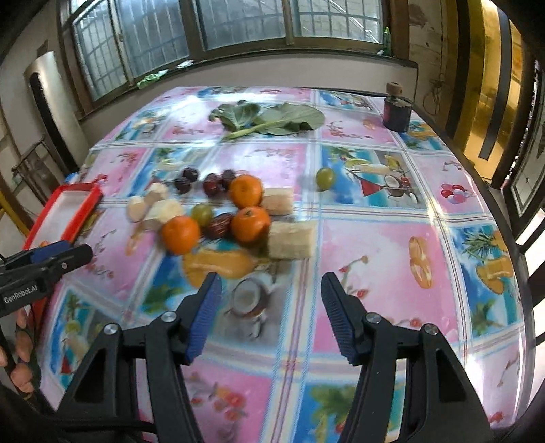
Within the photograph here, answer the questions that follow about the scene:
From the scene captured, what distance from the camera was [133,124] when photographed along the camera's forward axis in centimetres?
37.7

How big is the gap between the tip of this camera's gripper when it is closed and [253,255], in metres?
0.056

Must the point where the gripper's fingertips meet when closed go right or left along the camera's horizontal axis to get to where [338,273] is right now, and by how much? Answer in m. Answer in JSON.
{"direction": "right", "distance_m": 0.054}

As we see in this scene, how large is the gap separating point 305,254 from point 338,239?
1.65 inches

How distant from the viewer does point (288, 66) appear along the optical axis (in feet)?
3.115

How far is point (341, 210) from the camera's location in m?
0.202

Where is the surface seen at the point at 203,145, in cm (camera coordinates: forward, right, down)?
(32.5, -11.3, -13.4)

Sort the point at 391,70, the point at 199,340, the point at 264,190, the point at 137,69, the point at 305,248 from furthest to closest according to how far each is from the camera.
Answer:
the point at 137,69 > the point at 391,70 > the point at 264,190 > the point at 305,248 > the point at 199,340

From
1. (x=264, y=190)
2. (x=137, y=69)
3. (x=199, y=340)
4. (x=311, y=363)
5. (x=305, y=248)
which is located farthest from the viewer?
(x=137, y=69)

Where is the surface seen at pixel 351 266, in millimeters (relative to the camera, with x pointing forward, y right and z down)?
(162, 67, 35)

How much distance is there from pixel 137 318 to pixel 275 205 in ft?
0.552

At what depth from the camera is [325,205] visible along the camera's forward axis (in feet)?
0.684

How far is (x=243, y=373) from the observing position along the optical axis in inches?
4.63

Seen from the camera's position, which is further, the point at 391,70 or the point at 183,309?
the point at 391,70

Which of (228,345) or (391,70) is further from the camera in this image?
(391,70)

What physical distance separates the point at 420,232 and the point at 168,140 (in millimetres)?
419

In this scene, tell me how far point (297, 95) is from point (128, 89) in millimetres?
1603

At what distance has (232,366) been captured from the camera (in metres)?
0.122

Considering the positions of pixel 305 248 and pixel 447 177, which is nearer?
pixel 305 248

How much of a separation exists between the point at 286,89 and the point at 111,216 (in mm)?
447

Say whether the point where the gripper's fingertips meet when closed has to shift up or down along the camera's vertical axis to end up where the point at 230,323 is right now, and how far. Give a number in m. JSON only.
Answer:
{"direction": "down", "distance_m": 0.038}

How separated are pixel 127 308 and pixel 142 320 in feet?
0.078

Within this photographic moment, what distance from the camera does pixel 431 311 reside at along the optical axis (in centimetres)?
12.1

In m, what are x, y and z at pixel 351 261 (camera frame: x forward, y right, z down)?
(0.165, 0.068, 0.031)

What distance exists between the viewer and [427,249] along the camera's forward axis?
15.7 cm

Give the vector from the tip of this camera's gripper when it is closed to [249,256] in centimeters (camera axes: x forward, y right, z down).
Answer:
(5.3, -1.9, -0.9)

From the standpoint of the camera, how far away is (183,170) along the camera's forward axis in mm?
253
